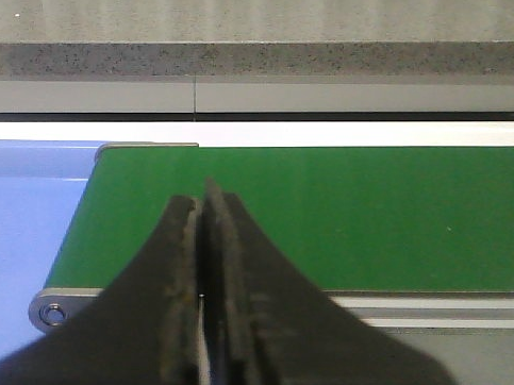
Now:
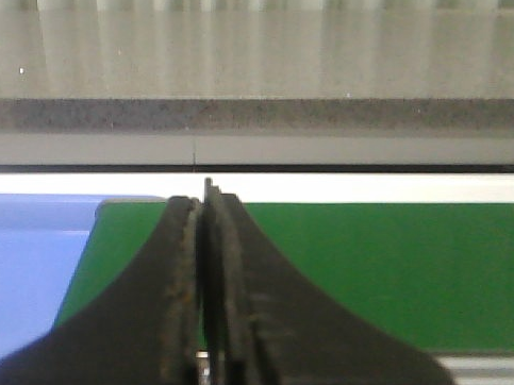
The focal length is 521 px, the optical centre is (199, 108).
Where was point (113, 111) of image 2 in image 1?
[111, 56]
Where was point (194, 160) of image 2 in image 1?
[194, 107]
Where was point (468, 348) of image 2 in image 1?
[470, 288]
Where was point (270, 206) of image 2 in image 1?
[271, 151]
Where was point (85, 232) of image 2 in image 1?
[84, 179]
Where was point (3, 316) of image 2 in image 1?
[4, 258]
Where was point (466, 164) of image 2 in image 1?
[471, 110]
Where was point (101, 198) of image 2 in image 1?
[100, 144]
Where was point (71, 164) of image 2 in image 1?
[70, 111]
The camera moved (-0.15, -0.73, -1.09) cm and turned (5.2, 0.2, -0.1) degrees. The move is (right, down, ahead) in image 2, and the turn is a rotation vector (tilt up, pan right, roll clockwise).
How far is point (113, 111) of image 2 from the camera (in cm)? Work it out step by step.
In image 1: (111, 56)
Lens distortion: small
Without the rotation = (111, 56) rotated by (-5.2, -0.2, 0.1) degrees = (110, 103)
Parallax in y = 103 - 111 = -8 px, too small to triangulate
Depth by eye ~ 57.9 cm
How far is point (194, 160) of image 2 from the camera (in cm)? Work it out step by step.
In image 1: (194, 107)
Lens distortion: small
Without the rotation = (194, 107) rotated by (-5.2, -0.2, 0.1) degrees = (192, 154)
Parallax in y = 154 - 160 = -6 px, too small to triangulate
Depth by eye ~ 60.5 cm
